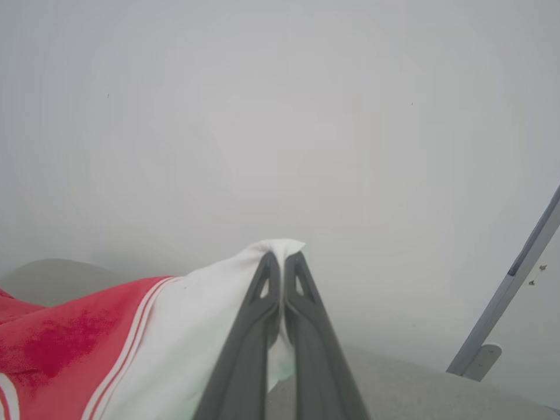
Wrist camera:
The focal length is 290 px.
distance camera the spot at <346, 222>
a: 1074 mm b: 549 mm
b
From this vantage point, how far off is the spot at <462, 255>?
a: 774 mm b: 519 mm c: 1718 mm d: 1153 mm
b
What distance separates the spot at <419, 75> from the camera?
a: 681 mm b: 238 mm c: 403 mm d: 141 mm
c
